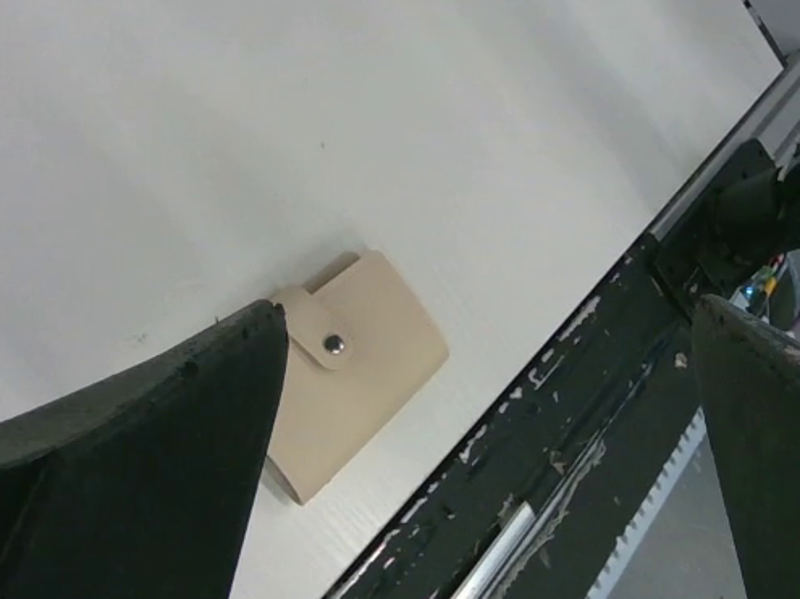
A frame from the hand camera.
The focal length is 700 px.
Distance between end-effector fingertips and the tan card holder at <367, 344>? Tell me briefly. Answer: Looks like 20.6 centimeters.
